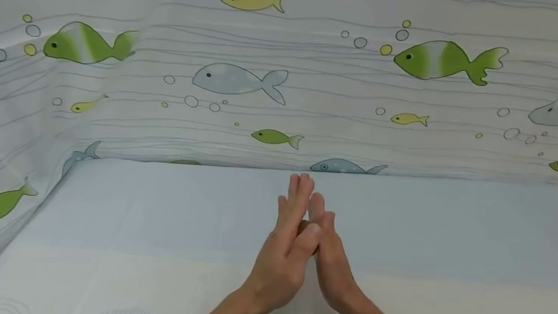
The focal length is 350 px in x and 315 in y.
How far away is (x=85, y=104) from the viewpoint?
616 millimetres

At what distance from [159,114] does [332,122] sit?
33.2cm

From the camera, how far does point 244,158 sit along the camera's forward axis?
743 millimetres

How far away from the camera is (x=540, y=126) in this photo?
0.644m

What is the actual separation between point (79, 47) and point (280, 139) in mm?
382

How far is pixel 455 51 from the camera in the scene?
0.556m

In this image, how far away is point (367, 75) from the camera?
59.3cm

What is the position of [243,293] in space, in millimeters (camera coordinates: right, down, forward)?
(-37, 158, 361)

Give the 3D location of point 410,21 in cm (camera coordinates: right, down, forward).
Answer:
(19.6, -22.4, 52.6)

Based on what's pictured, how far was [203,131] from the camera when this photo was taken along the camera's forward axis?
69.9cm

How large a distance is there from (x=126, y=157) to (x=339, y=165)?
1.479 feet

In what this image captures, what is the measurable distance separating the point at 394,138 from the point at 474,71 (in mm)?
181

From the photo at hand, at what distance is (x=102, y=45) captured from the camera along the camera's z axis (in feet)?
1.815

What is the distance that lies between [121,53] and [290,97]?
0.959ft

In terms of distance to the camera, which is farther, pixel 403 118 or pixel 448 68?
pixel 403 118

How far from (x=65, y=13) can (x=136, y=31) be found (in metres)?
0.100

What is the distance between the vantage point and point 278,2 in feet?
1.718

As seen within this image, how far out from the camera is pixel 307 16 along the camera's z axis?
1.756 ft

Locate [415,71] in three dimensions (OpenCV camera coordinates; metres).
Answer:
(0.224, -0.155, 0.578)
